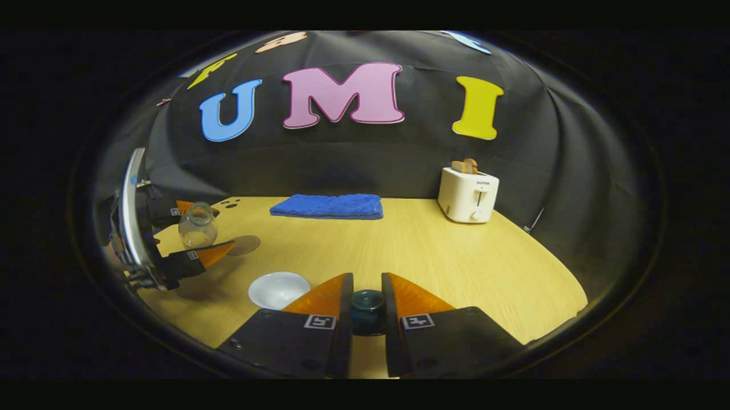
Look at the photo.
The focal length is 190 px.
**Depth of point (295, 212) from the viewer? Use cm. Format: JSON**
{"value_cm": 55.1}

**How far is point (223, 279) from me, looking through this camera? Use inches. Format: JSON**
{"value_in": 9.6}

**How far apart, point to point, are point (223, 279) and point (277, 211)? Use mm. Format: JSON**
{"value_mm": 350}

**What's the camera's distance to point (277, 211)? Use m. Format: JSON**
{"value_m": 0.561}

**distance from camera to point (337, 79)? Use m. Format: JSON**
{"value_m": 0.424}

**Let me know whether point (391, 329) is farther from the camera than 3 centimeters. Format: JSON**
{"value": true}

